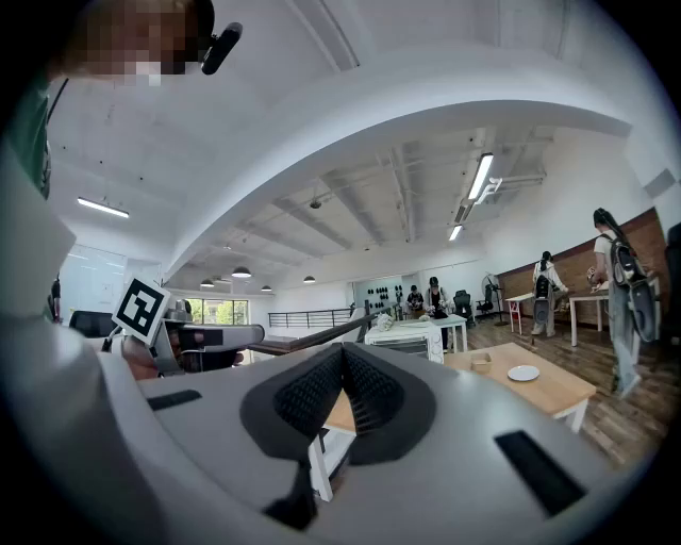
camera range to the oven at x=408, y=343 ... 84.3 cm
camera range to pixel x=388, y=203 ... 408.9 cm
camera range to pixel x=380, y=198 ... 385.2 cm
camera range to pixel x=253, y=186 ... 119.1 cm
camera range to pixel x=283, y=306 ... 736.5 cm
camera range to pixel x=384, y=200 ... 394.0 cm
